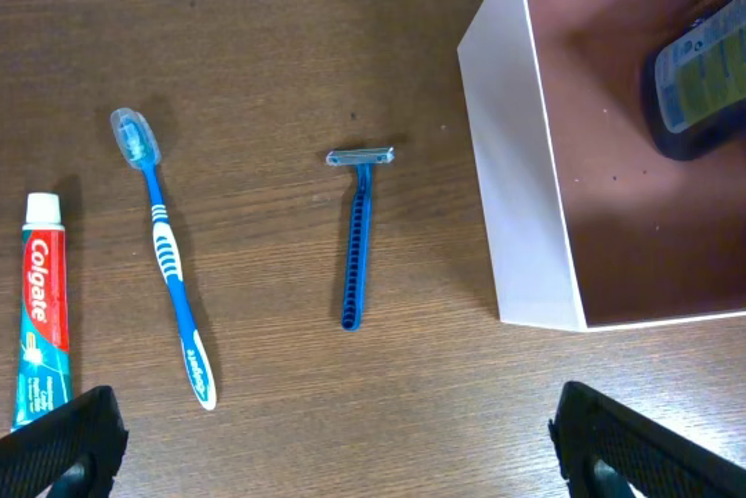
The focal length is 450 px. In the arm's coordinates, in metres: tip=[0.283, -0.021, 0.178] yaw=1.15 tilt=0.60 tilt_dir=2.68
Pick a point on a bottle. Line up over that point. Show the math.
Bottle: at (714, 75)
Going straight down, the gripper lands at: (331, 345)
Offset right in the image: about 0.216 m
Offset up in the image: about 0.156 m
Image right, in the arm's axes = (cos(yaw), sin(yaw)) = (cos(1.15), sin(1.15)) = (0.408, 0.913)
Image up, in the arm's axes = (-sin(yaw), cos(yaw)) = (-0.913, 0.408)
Move = offset right * image right + offset up * image up = 0.216 * (0.408, 0.913) + 0.156 * (-0.913, 0.408) = (-0.054, 0.261) m
Goal = tip + move = (0.283, -0.021) + (-0.054, 0.261) = (0.229, 0.240) m
Length of the move = sqrt((-0.054)^2 + 0.261^2) = 0.267 m
Lined up to begin with (within 0.02 m)? 0.267 >= 0.02, so no
